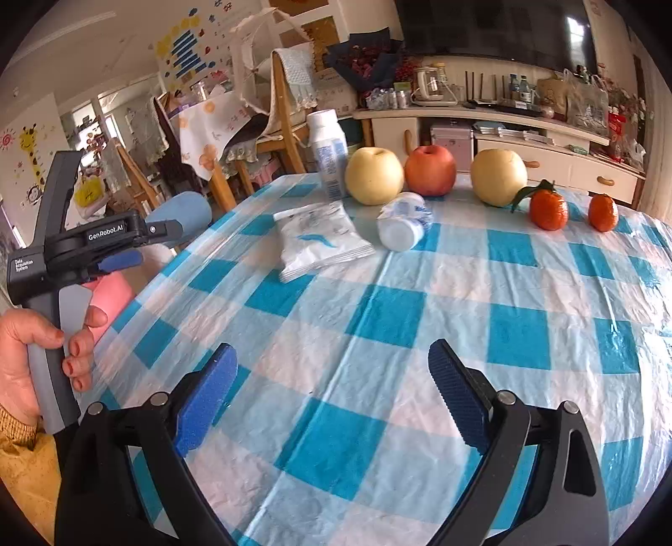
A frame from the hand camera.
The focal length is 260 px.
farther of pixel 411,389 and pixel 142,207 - Pixel 142,207.
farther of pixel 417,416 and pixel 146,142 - Pixel 146,142.
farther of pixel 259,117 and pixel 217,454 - Pixel 259,117.
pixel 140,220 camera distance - 13.8 cm.
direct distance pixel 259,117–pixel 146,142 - 71.1 cm.
